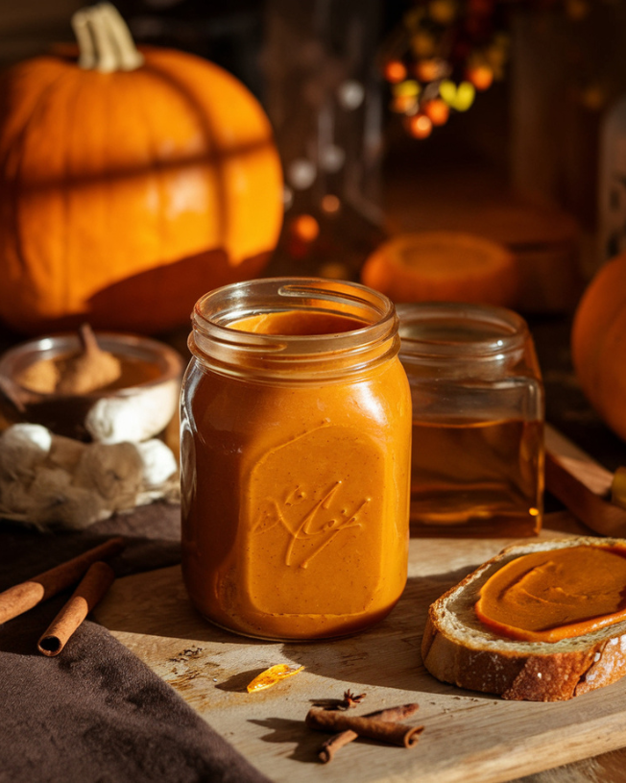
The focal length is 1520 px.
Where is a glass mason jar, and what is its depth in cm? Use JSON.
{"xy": [294, 459], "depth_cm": 53.2}
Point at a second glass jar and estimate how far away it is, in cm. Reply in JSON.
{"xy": [472, 420], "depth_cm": 62.2}
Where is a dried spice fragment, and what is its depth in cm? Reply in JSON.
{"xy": [273, 676], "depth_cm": 53.8}
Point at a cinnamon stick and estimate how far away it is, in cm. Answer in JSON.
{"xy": [364, 726], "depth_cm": 50.7}
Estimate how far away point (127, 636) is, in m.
0.565
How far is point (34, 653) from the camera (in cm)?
55.3
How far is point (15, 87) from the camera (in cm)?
81.8
